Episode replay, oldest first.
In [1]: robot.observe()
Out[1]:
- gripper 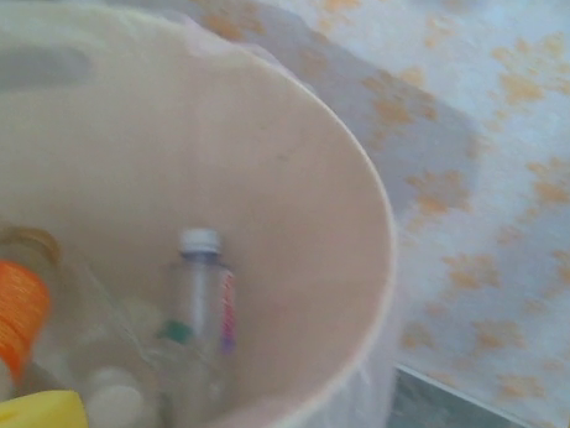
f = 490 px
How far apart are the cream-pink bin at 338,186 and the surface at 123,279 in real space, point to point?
About 0.246 metres
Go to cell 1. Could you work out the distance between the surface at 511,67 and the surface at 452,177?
About 0.099 metres
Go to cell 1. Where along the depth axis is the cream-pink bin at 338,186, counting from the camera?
About 0.290 metres
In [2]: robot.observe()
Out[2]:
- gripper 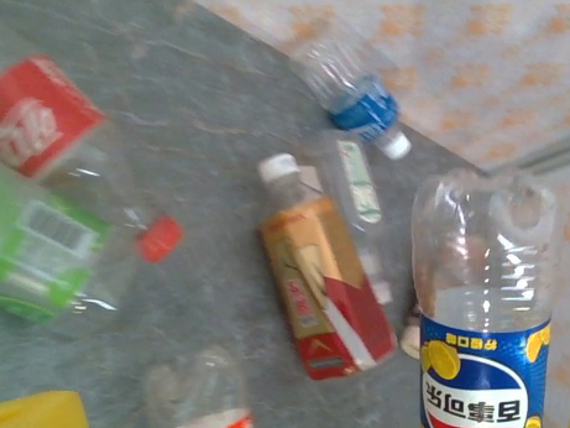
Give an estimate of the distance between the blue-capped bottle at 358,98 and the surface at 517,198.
About 0.323 metres
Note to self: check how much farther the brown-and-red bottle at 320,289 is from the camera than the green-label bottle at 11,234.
About 0.129 metres
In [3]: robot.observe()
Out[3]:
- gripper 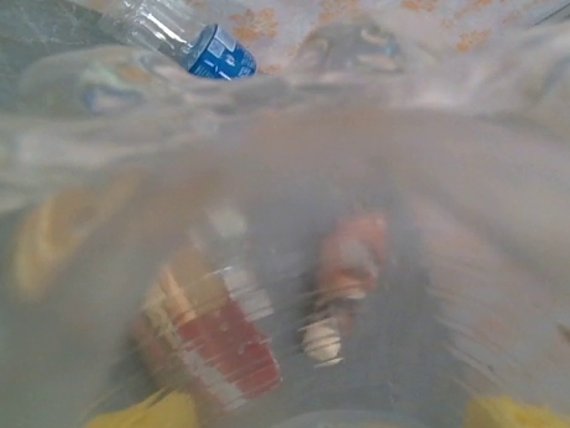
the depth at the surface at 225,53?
About 0.412 metres
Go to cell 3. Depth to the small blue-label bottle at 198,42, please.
About 0.409 metres
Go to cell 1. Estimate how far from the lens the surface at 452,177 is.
About 0.391 metres
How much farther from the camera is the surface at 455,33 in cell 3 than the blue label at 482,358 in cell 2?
0.417 metres
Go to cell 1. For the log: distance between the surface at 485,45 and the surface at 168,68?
About 0.208 metres
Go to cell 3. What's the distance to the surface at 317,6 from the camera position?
About 0.506 metres
